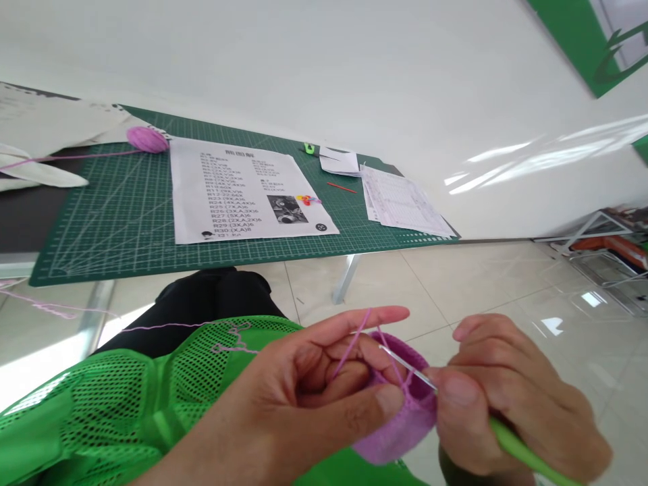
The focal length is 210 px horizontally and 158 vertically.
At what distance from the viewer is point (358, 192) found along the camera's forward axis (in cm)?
46.4

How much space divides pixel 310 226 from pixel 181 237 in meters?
0.160

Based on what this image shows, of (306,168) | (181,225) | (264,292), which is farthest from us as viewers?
(264,292)

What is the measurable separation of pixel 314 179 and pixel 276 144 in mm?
153

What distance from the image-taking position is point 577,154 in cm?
82.7

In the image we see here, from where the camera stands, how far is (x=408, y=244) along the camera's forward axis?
15.55 inches

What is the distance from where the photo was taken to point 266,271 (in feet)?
3.554

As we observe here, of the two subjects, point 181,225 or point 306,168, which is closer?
point 181,225

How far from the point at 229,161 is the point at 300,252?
25.8 cm

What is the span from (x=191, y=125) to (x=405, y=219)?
0.478m

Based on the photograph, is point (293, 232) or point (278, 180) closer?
point (293, 232)

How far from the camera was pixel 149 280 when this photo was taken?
926 mm

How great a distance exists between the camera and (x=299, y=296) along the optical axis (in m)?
1.024

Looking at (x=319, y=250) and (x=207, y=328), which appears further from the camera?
(x=207, y=328)

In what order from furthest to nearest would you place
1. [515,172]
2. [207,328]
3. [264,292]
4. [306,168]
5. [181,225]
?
[515,172]
[264,292]
[306,168]
[207,328]
[181,225]

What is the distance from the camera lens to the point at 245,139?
46.3 cm

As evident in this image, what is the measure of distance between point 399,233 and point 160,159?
1.340 ft

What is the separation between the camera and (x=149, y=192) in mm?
297

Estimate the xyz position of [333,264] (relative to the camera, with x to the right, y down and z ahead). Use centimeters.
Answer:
(5.8, 16.1, 120.2)

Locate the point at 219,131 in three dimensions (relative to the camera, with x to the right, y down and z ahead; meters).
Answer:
(-0.206, -0.297, 0.454)

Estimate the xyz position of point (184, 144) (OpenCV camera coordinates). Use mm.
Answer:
(-225, -214, 381)

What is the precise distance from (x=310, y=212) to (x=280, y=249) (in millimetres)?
109

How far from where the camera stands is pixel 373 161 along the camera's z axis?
24.12 inches
